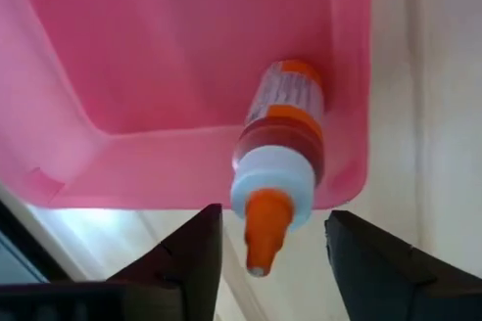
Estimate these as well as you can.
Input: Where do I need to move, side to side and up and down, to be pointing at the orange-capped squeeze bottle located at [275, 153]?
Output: 0.2 cm left and 2.4 cm up
